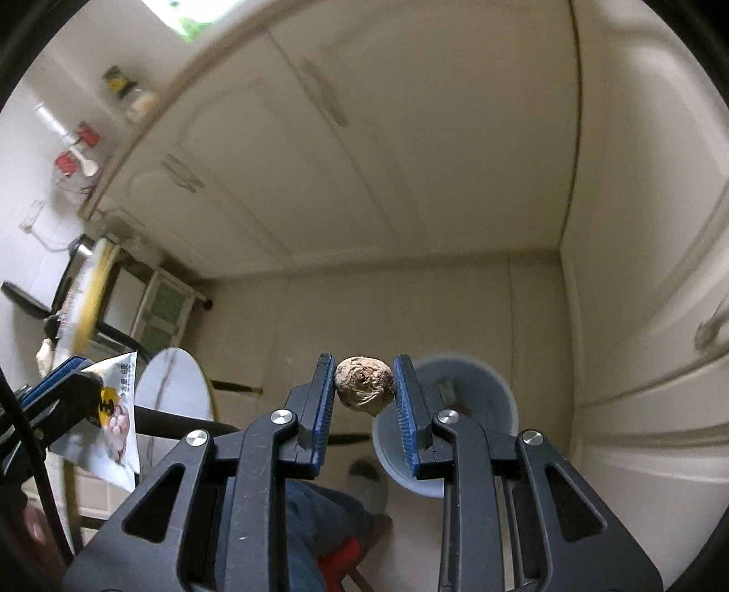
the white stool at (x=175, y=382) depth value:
43.5 cm
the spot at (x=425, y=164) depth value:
48.1 cm
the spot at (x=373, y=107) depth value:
38.3 cm
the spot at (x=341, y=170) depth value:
53.0 cm
